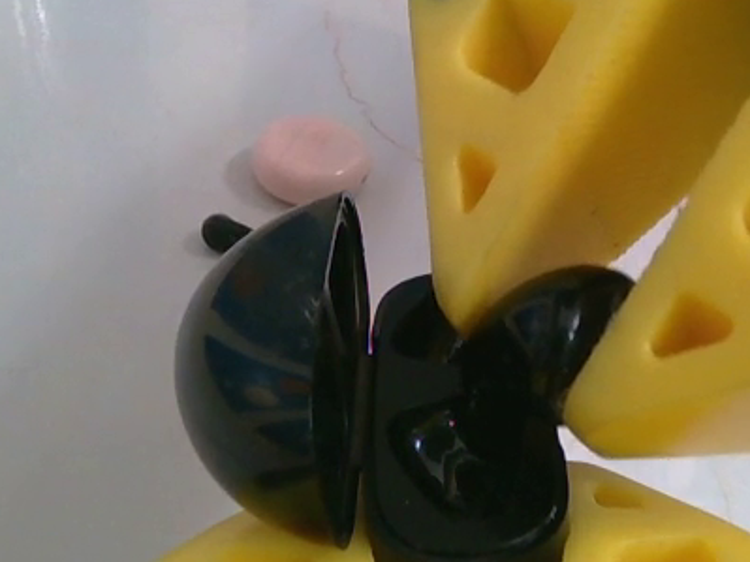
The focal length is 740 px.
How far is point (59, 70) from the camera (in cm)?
34.6
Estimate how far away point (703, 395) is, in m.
0.059
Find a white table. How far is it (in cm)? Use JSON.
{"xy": [29, 124], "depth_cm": 31.1}
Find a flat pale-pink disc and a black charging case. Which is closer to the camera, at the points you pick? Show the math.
Flat pale-pink disc: at (311, 158), depth: about 30.7 cm
Black charging case: at (457, 534), depth: about 6.7 cm
Compare the depths: 6.7 < 30.7
Closer: black charging case
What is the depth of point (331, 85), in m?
0.390
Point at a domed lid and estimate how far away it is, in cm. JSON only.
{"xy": [264, 367], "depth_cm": 6.5}
